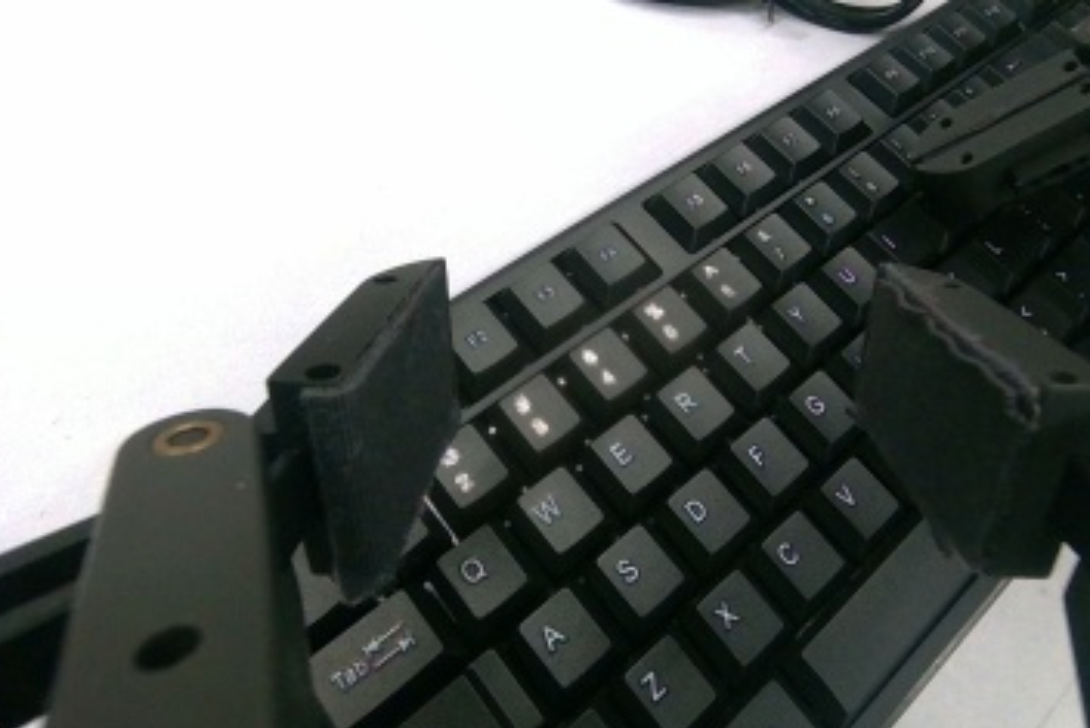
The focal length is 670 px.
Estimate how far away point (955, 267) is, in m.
0.174
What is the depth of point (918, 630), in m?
0.136
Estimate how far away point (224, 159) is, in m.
0.186
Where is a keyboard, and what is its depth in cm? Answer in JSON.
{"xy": [679, 580], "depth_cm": 13.2}
